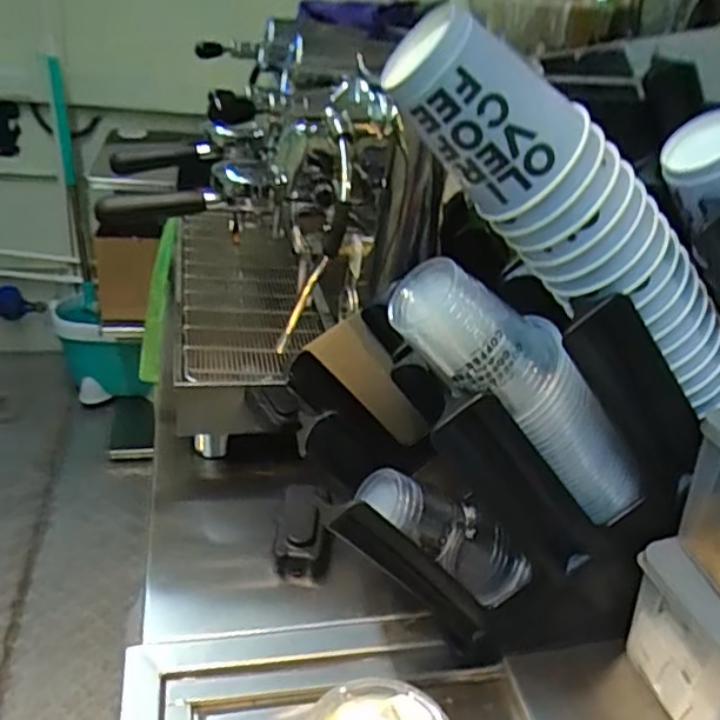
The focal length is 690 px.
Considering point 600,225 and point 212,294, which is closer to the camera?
point 600,225

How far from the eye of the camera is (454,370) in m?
0.47

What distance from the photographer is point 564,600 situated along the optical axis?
1.919ft

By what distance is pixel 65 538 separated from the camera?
183.9cm

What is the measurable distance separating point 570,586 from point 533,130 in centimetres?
37.8

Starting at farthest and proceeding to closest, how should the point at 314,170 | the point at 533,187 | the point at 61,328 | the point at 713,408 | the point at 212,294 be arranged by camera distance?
the point at 61,328
the point at 212,294
the point at 314,170
the point at 713,408
the point at 533,187

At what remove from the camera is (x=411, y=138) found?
0.60 meters

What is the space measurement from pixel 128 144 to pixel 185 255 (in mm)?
1266

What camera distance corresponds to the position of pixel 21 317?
2.46m

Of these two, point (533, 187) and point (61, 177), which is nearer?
point (533, 187)

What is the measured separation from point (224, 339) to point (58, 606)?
1.16 metres

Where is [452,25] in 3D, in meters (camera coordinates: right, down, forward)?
(0.049, -0.177, 0.367)

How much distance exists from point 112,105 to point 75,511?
1.19m

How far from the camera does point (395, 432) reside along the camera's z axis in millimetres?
753

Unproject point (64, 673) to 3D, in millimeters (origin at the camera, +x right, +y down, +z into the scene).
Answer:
(-628, 665, 1473)

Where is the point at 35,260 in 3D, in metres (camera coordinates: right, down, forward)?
(-1.151, -0.353, 2.465)

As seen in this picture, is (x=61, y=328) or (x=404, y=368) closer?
(x=404, y=368)

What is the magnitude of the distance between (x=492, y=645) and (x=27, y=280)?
2.38m

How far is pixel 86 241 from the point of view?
2398mm

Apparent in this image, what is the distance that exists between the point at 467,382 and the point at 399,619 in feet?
0.84

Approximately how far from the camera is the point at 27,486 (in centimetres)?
207.3

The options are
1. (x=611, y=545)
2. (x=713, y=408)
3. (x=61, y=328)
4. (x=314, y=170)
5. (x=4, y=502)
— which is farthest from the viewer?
(x=61, y=328)

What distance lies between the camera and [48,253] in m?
2.46
